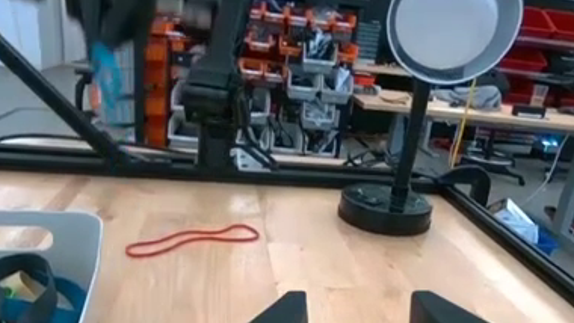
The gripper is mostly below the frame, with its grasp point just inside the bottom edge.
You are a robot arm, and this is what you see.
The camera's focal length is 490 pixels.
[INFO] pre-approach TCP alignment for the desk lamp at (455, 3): 5 in to the right; 3 in up
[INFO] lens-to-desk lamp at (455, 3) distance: 18 in
